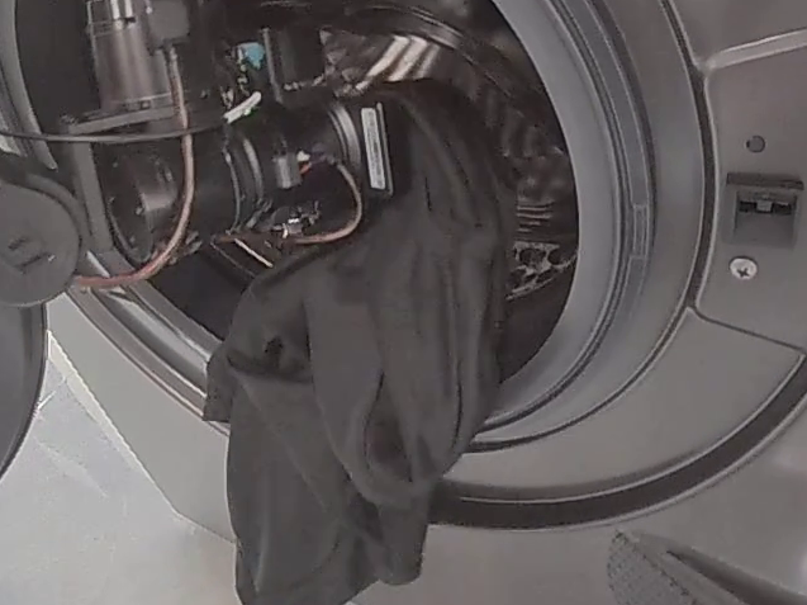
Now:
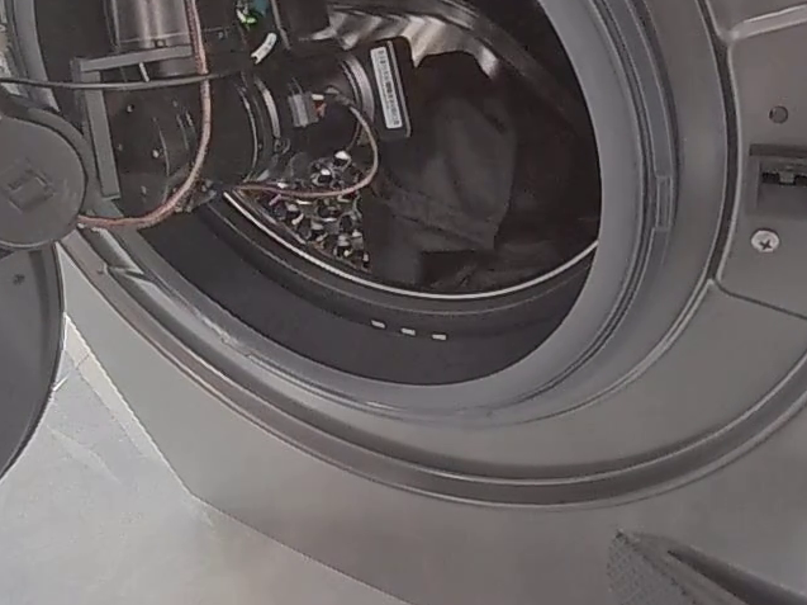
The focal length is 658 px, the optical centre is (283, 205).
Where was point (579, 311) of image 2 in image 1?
[559, 335]
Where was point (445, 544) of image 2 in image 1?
[430, 563]
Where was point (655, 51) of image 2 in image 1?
[632, 79]
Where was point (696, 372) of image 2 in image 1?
[676, 396]
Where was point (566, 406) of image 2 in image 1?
[548, 429]
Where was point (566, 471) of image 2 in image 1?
[549, 492]
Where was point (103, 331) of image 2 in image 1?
[87, 349]
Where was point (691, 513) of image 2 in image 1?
[673, 533]
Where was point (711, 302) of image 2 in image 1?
[690, 327]
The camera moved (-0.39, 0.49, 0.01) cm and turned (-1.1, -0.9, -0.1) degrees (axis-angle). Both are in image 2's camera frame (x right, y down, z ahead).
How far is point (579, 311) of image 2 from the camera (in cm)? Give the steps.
In image 1: (559, 335)
Lens distortion: too large to triangulate
Estimated depth ≈ 23.3 cm
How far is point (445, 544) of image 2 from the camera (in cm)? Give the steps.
In image 1: (430, 563)
Lens distortion: too large to triangulate
Estimated depth ≈ 40.4 cm
